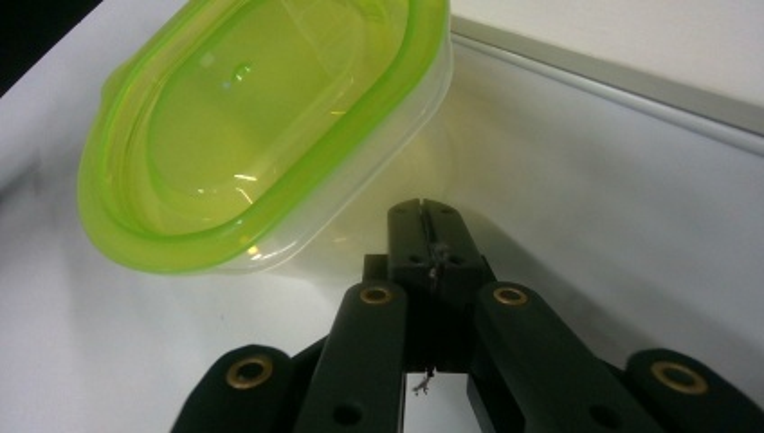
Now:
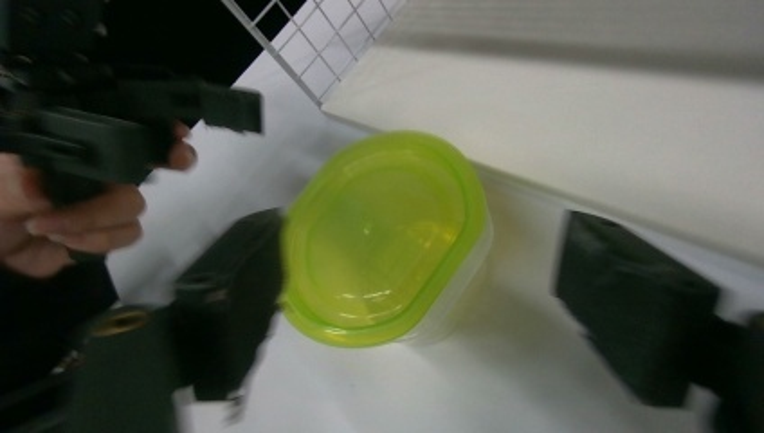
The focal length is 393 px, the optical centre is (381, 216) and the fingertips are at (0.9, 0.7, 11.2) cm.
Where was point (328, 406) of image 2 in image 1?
[187, 345]
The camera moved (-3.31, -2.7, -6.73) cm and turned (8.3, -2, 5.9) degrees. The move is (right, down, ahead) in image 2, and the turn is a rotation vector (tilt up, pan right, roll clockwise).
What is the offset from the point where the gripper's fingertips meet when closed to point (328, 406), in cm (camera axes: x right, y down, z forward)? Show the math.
In image 1: (187, 345)
Lens distortion: small
With the camera's turn undone = (187, 345) rotated by (-8.3, 2, -5.9) degrees = (210, 429)
Shift in x = 210 - 328 = -118 px
Pixels from centre = 210 - 381 = -171 px
Depth = (focal length * move right - pixels from centre * move ahead) / shift = (393 * (-3.31) - (-171) * (-6.73)) / (-118) = (-1300.83 - 1150.83) / (-118) = -2451.66 / (-118) = 20.8 cm
Right of the camera = (x - centre x) * depth / focal length = (328 - 381) * 20.8 / 393 = -2.8 cm
Down from the camera = (y - centre y) * depth / focal length = (406 - 216) * 20.8 / 393 = 10.1 cm
Offset = (right, down, depth) - fingertips = (-2.8, 10.1, 20.8) - (0.9, 0.7, 11.2) = (-3.7, 9.4, 9.6) cm
Between the fingers? no
